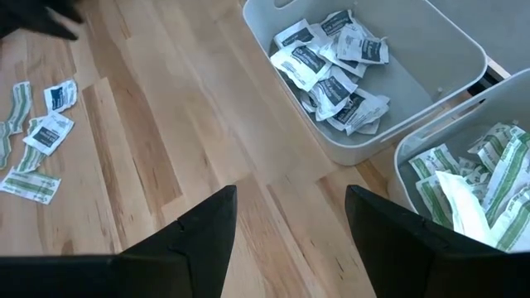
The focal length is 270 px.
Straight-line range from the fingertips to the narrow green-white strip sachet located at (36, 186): 40 cm.
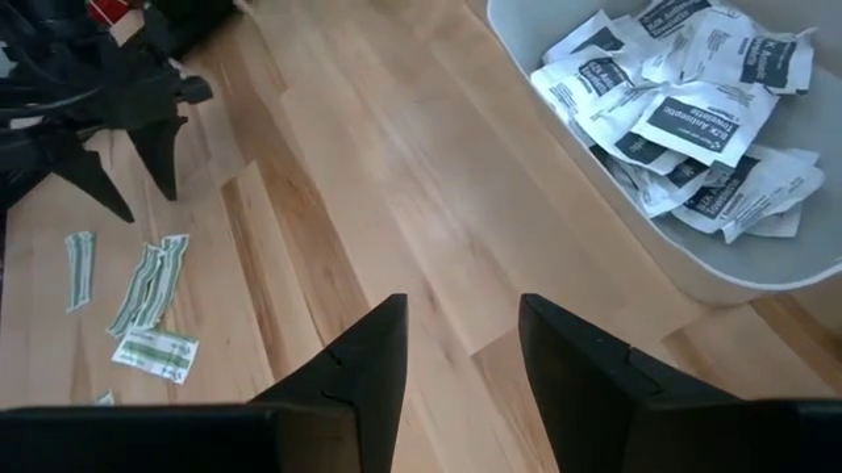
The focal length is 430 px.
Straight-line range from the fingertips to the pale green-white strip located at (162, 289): 36 cm.
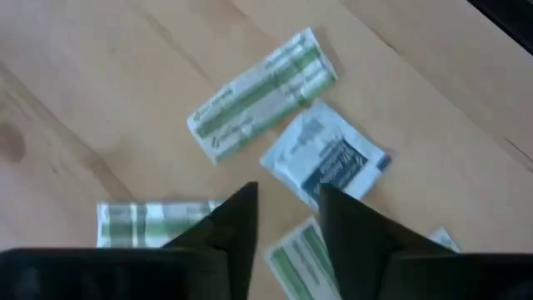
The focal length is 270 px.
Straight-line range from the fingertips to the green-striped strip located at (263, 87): 8 cm.
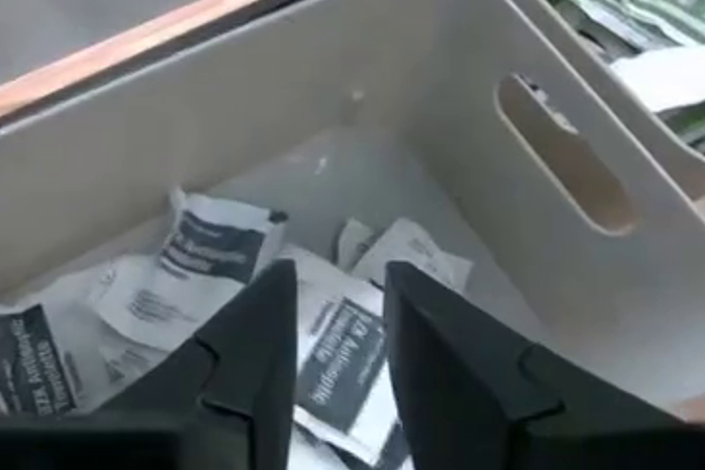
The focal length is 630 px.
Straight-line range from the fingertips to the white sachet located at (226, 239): 10 cm.
